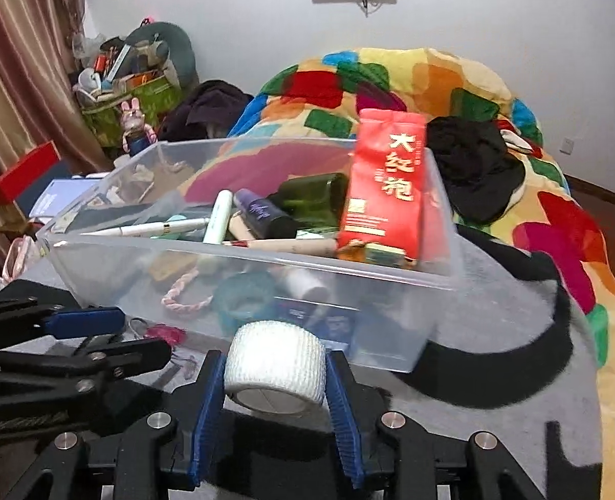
Q: Straight-line distance, the spot at (63, 117) to the spot at (349, 271), in centimeters? Tell me briefly.
A: About 199.0 cm apart.
Q: Locate a red packet and estimate the distance from the camera (centimeters). Not visible? Then just say "can't see it".
A: (386, 189), 22.1 cm
Q: At which pixel can you see a white tape roll, and how far away, in centimeters? Not visible? Then just say "can't see it".
A: (276, 358), 10.1 cm
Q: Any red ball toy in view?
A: no
